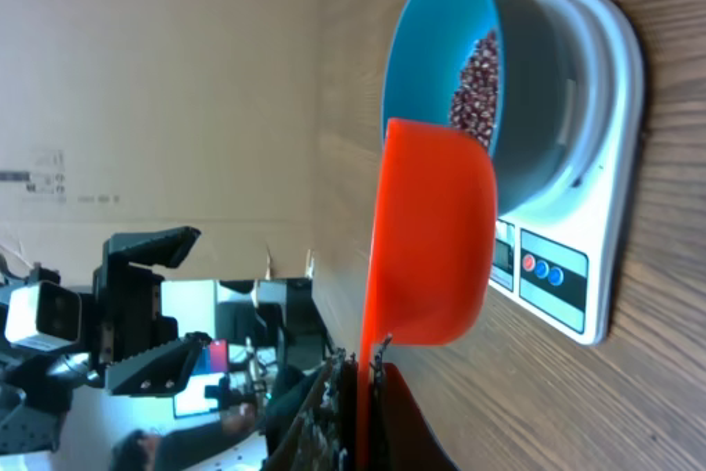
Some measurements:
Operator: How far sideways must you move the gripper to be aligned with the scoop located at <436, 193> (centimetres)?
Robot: right by 1.5
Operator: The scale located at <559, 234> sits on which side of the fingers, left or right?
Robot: right
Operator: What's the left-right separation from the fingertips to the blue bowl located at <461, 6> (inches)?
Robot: right by 2.3
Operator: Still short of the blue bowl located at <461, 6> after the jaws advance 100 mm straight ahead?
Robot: Yes.
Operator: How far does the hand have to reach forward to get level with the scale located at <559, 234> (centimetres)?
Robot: 19.1
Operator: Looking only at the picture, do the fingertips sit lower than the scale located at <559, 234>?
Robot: Yes.
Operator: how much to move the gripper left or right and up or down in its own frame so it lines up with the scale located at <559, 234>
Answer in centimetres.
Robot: right by 12.1, down by 5.9
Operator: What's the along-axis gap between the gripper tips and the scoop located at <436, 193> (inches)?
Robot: 1.0
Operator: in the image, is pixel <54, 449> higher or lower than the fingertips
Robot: Lower.
